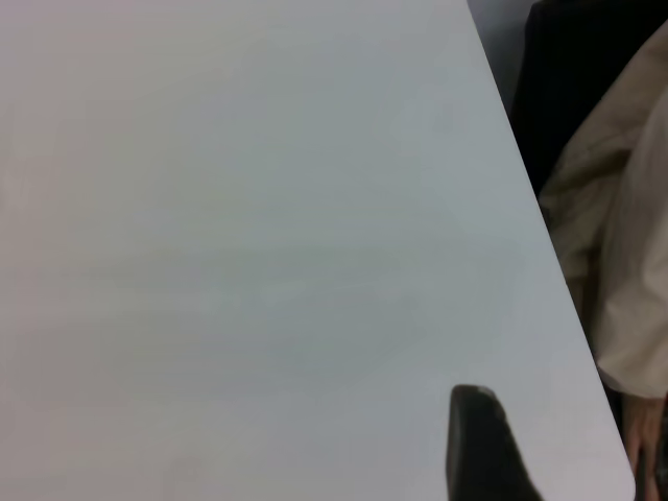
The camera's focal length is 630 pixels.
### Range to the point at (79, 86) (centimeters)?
I'd say 64.5 cm.

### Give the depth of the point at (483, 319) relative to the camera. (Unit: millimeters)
I'd say 531 mm.

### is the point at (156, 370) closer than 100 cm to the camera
Yep

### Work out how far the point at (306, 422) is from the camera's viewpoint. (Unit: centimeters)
About 47.9 cm from the camera.

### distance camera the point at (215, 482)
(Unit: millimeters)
453 mm or so.

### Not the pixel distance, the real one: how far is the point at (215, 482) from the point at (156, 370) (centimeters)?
My estimate is 9.9 cm.

